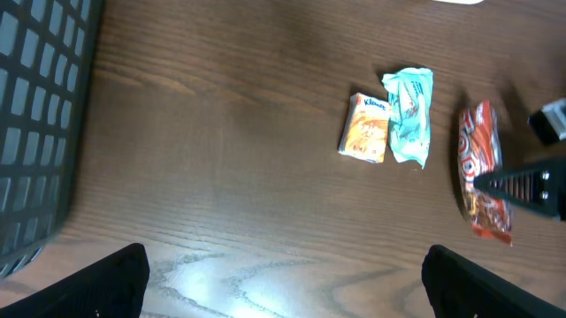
Compared with the jaws, is the green packet at column 408, row 84 on the left or the right? Answer: From what I can see, right.
After going 10cm forward, am I still short of the green packet at column 408, row 84? Answer: Yes.
How far does the red wrapper at column 488, row 212 sit from the gripper fingertips? Roughly is fine. Answer: roughly 36cm
